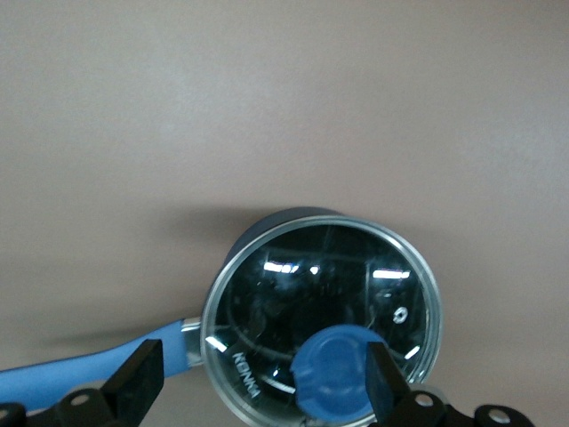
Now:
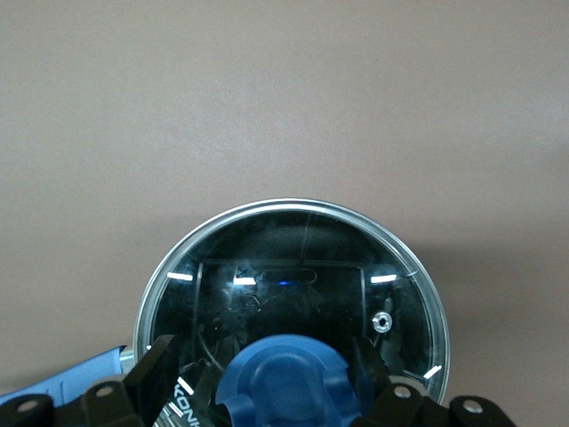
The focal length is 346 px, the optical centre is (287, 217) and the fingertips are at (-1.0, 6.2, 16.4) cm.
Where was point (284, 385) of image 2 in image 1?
[337, 355]
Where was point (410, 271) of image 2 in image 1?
[417, 273]
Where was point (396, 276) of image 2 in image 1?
[402, 274]
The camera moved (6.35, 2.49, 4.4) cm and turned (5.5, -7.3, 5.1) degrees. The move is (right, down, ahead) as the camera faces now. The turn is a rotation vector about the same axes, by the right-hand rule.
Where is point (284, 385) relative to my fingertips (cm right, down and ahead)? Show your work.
Same point in image 1: (337, 355)
Lens distortion: small
Corrected for the turn = (337, 355) rotated by (-5.5, 7.3, -5.1) degrees = (401, 393)
Parallax in x = 401 - 284 = 117 px
Pixels from centre = 401 - 287 = 114 px
Depth = (focal length * move right - pixels from centre * move ahead) / parallax = (346 * 6.35 - 114 * 4.4) / 117 = (2197.1 - 501.6) / 117 = 1695.5 / 117 = 14.5 cm
Right of the camera = (x - centre x) * depth / focal length = (284 - 287) * 14.5 / 346 = -0.1 cm
Down from the camera = (y - centre y) * depth / focal length = (385 - 217) * 14.5 / 346 = 7.0 cm
Offset = (right, down, depth) - fingertips = (-0.1, 7.0, 14.5) - (-1.0, 6.2, 16.4) = (0.9, 0.8, -1.9) cm
If I closed now, would that point be between the fingertips? yes
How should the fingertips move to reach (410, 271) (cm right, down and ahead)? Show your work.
Same point in image 1: (417, 273)
Lens distortion: small
Corrected for the turn = (417, 273) rotated by (-5.5, 7.3, -5.1) degrees = (480, 297)
Parallax in x = 480 - 410 = 70 px
Pixels from centre = 480 - 287 = 193 px
Depth = (focal length * move right - pixels from centre * move ahead) / parallax = (346 * 6.35 - 193 * 4.4) / 70 = (2197.1 - 849.2) / 70 = 1347.9 / 70 = 19.3 cm
Right of the camera = (x - centre x) * depth / focal length = (410 - 287) * 19.3 / 346 = 6.9 cm
Down from the camera = (y - centre y) * depth / focal length = (271 - 217) * 19.3 / 346 = 3.0 cm
Offset = (right, down, depth) - fingertips = (6.9, 3.0, 19.3) - (-1.0, 6.2, 16.4) = (7.9, -3.2, 2.9) cm
If I closed now, would that point be between the fingertips? no
